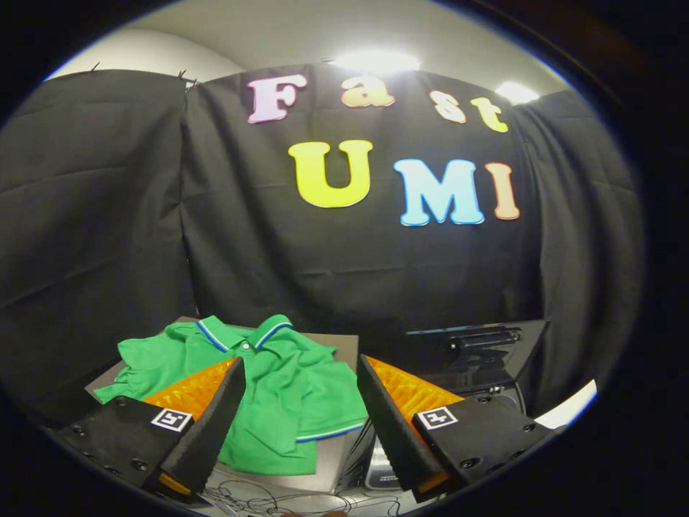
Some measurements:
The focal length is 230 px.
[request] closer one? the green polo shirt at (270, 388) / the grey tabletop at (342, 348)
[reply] The green polo shirt is nearer.
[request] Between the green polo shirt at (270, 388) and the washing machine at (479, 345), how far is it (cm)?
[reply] Best guess: 37.5cm.
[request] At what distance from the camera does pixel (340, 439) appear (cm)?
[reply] It's roughly 17.6cm from the lens.
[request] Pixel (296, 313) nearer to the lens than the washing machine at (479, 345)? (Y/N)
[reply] N
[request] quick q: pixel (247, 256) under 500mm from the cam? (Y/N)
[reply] N
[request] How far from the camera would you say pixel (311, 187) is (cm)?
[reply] 87.8cm or so.
